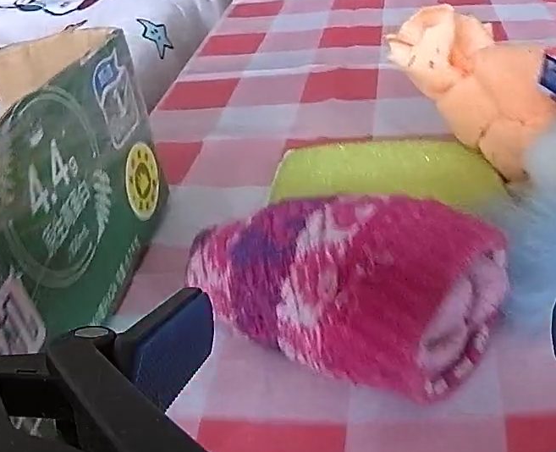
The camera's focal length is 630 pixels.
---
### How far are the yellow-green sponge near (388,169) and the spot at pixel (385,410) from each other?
~13.8 centimeters

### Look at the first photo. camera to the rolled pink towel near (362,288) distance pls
~18.6 centimeters

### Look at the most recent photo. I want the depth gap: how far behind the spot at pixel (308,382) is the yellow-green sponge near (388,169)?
~8.5 centimeters

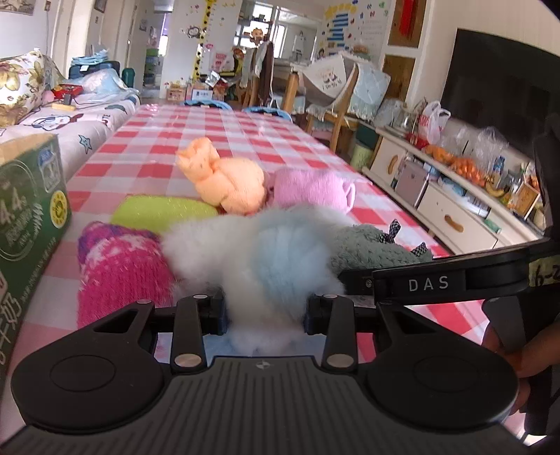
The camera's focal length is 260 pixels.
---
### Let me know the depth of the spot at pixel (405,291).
~12.2 centimeters

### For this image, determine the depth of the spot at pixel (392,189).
~150.1 centimeters

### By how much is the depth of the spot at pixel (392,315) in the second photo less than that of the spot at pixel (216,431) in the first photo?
12.9 centimeters

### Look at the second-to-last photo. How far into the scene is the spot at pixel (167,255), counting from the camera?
~29.8 centimeters

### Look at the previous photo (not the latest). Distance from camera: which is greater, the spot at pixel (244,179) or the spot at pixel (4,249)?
the spot at pixel (244,179)

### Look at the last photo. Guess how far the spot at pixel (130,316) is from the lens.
~8.3 centimeters

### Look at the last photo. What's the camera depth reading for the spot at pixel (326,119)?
~188.4 centimeters

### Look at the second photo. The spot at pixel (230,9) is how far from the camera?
~288.9 centimeters

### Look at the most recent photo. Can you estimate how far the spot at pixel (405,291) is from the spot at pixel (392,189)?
~157.9 centimeters

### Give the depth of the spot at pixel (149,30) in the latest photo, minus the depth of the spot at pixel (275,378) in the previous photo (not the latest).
296.8 centimeters

